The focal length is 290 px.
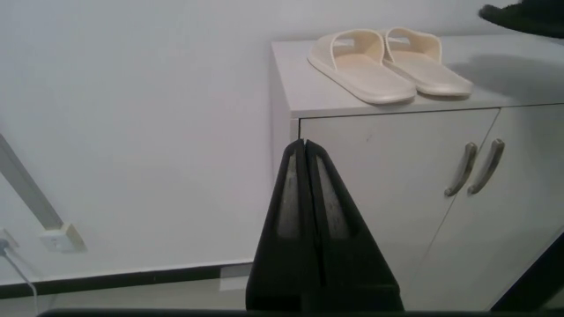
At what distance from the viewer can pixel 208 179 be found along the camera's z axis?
58.9cm

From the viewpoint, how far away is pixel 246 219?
2.204ft

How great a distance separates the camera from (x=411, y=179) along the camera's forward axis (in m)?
0.339

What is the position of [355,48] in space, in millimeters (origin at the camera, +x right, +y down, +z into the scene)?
(90, -138, 349)

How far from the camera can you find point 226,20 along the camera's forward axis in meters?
0.430

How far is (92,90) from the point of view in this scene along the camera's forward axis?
459mm

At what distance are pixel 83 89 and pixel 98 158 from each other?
13.4cm

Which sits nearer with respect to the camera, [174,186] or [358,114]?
[358,114]

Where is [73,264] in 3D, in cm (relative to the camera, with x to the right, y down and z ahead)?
(-50.5, 24.9, 68.8)

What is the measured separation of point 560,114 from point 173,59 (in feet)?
1.676

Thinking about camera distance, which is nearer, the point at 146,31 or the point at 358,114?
the point at 358,114

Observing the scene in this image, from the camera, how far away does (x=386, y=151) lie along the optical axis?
307mm

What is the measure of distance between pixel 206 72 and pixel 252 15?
115mm

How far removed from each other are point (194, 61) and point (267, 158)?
0.729 ft

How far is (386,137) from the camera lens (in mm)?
295

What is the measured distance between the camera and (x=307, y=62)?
0.367 meters

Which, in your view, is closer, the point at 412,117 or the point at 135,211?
the point at 412,117
